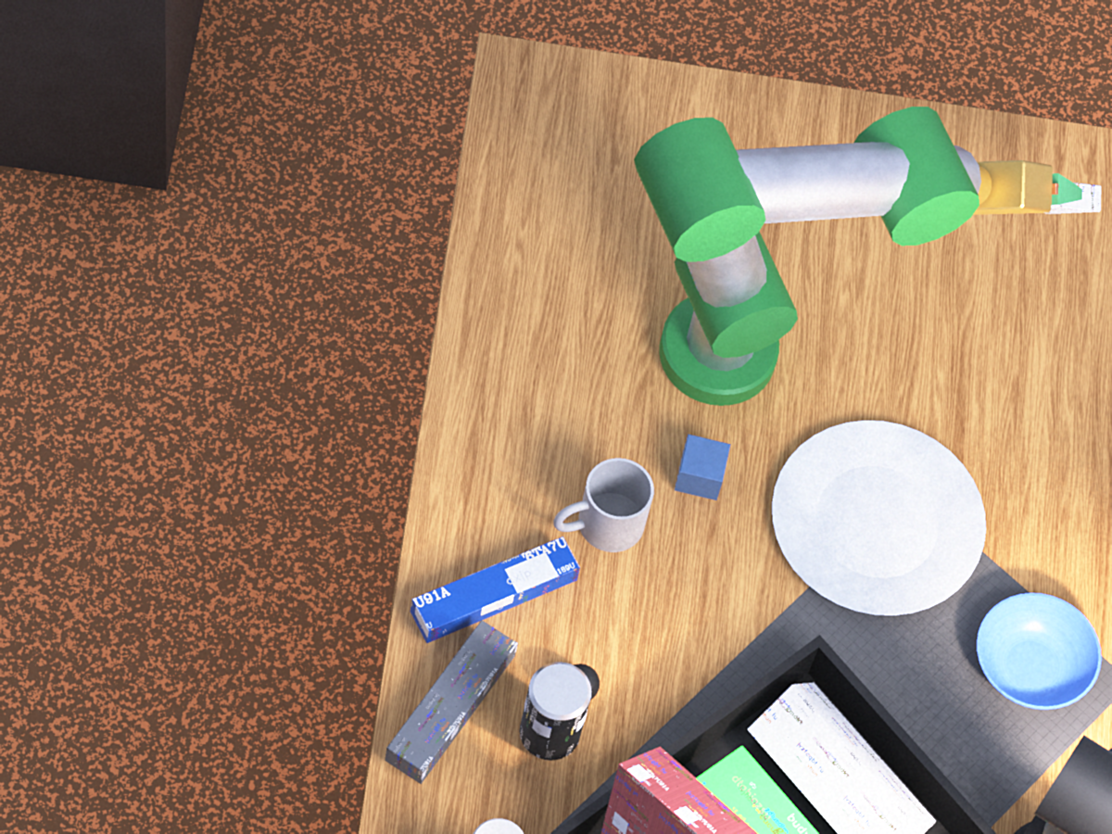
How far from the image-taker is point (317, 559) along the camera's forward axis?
4624 mm

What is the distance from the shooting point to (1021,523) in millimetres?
3919

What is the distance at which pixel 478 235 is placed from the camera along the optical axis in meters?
4.023

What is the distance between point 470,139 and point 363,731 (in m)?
0.868

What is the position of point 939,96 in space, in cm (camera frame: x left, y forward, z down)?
(-55.9, 506.1, -46.7)

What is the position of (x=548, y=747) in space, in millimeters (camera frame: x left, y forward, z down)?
(8, 3694, 352)

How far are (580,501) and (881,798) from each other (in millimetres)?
465

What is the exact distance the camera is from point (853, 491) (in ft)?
12.833

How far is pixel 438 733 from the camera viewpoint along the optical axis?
3.692 m

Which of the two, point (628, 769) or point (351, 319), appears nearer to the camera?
point (628, 769)

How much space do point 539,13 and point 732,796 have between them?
1.761 meters

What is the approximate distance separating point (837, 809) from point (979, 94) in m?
1.691

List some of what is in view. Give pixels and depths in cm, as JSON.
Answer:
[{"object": "bowl", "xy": [1039, 650], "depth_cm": 384.2}, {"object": "plate", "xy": [878, 517], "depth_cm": 389.9}]

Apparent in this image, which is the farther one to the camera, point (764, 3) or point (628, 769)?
point (764, 3)

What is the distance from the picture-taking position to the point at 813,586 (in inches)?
151.12

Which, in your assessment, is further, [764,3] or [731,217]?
[764,3]

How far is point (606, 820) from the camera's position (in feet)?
11.734

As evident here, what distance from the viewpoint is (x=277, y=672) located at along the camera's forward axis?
4.544m
